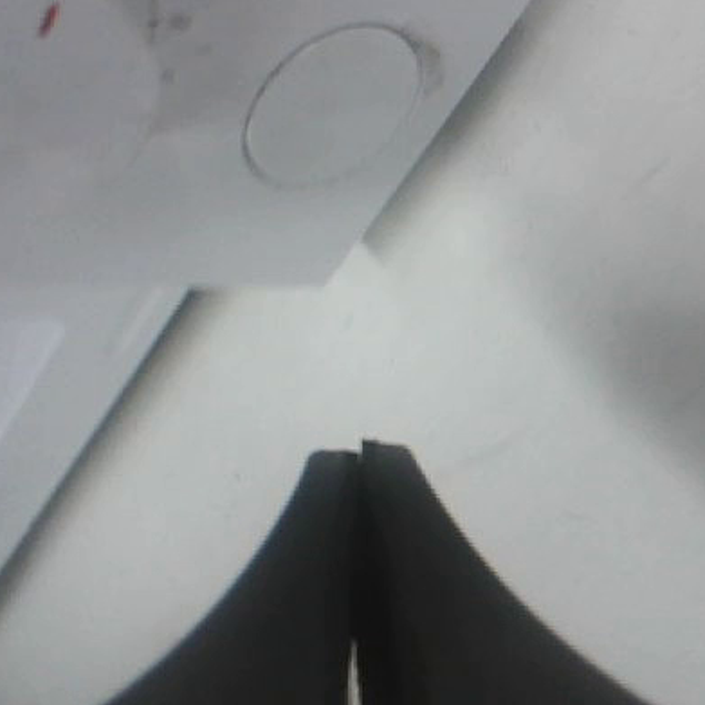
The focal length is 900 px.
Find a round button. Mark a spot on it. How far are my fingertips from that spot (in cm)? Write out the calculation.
Where the fingertips would meet: at (354, 515), depth ≈ 12.0 cm
Round button: at (330, 107), depth ≈ 15.4 cm
Ahead = object depth - fingertip depth = 15.4 - 12.0 = 3.4 cm
Right of the fingertips ≈ -0.4 cm
Down from the fingertips ≈ -6.1 cm
Total distance = √(ahead² + right² + down²) = √(3.4² + (-0.4)² + (-6.1)²) = 7.0 cm
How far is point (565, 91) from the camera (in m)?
0.176
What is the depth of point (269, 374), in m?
0.234
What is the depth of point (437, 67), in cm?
16.1
